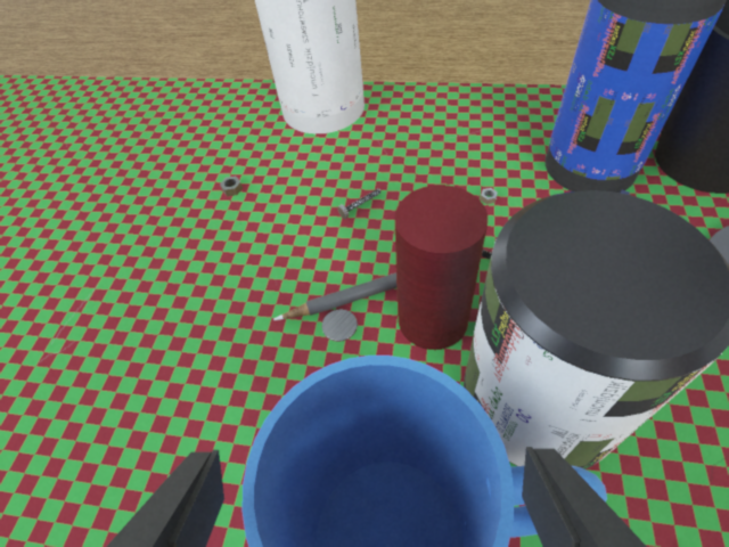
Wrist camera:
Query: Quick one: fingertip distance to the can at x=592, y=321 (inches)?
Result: 3.0 in
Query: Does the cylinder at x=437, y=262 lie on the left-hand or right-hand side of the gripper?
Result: right
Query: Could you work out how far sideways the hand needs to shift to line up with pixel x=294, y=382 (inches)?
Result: 1.6 in to the left
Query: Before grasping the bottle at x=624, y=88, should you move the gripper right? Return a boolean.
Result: true
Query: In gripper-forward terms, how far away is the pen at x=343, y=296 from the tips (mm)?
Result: 166 mm
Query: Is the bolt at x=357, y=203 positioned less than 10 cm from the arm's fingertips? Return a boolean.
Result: false
